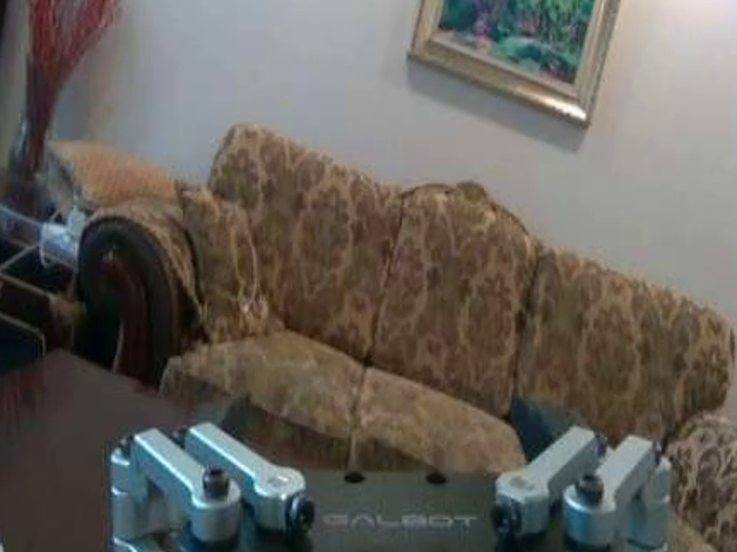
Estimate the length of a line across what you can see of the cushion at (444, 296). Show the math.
True size: about 51.4 cm
Opposite edges: (387, 285), (525, 312)
Size in the image = sqrt((525 - 387)^2 + (312 - 285)^2) = 141 px
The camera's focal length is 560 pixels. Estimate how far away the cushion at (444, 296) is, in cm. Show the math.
Depth = focal length * true size / size in the image = 560 * 51.4 / 141 = 204.1 cm
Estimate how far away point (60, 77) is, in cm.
233.4
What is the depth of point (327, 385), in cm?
159.9
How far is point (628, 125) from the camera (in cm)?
228.2
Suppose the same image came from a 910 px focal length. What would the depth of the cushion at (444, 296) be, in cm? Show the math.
Depth = focal length * true size / size in the image = 910 * 51.4 / 141 = 331.7 cm
